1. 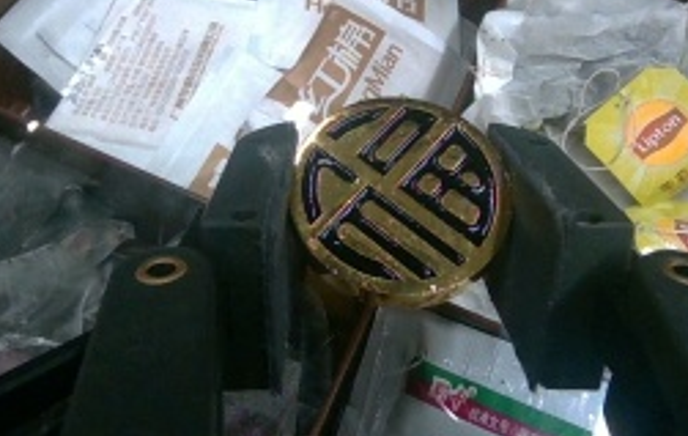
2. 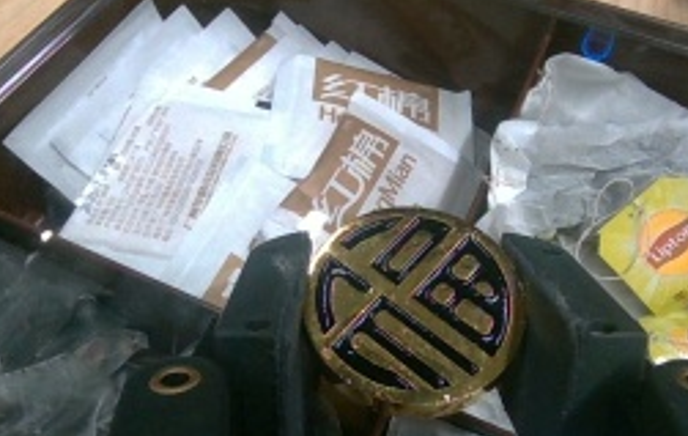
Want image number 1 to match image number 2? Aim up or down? Up
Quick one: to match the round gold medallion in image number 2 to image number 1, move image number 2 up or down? Up
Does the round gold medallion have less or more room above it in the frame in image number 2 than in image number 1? More
